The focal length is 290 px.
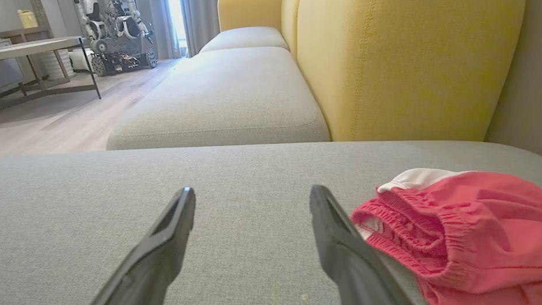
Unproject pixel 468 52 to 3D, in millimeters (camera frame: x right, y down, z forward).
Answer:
(358, -181, 550)

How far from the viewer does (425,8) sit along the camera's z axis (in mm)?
519

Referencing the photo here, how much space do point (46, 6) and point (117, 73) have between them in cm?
117.4

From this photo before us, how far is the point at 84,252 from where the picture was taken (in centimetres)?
27.1

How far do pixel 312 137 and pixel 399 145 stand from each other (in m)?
0.238

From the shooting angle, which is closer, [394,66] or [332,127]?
[394,66]

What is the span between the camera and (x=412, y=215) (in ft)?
0.865

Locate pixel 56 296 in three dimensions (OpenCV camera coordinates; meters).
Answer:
(-0.192, 0.128, 0.229)

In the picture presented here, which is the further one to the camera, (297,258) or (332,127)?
(332,127)

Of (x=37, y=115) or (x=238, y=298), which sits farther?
(x=37, y=115)

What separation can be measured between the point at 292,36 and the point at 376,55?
4.159 feet

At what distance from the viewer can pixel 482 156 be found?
453 mm

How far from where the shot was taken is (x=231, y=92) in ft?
2.690

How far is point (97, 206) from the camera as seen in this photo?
1.106 ft

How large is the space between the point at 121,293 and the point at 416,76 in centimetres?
62.0

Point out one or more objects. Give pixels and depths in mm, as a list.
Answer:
- red shorts (479, 231): 211 mm

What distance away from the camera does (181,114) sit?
28.09 inches

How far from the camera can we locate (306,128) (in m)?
0.696
